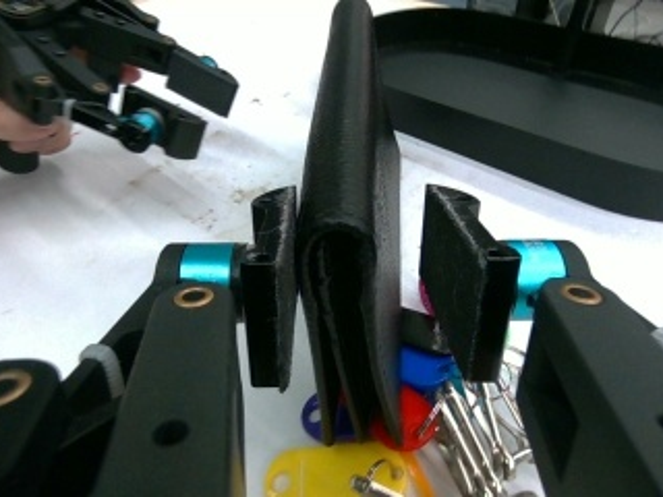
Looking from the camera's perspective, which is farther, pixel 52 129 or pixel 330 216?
pixel 52 129

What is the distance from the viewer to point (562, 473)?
68 millimetres

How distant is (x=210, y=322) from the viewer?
2.66 inches

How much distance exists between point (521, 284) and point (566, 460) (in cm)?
3.0

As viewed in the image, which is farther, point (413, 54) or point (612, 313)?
point (413, 54)

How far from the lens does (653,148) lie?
276 mm

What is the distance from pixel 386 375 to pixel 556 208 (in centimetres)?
17.6

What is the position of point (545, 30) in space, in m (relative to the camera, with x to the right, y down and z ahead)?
(0.165, -0.168, 0.347)

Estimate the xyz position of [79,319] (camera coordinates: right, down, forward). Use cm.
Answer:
(-11.6, 3.3, 20.5)

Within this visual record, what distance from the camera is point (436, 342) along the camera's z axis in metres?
0.158

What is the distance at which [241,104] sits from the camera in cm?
34.5

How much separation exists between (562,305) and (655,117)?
1.006 feet

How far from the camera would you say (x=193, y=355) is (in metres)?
0.061

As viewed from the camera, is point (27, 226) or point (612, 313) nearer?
point (612, 313)

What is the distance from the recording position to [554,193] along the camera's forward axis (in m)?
0.252

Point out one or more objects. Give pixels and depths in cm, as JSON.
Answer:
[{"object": "black wallet", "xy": [353, 156], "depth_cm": 11.9}, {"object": "black oval tray", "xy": [591, 114], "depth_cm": 30.6}]

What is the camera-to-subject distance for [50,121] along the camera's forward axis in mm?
193

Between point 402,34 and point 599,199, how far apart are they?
0.235 m
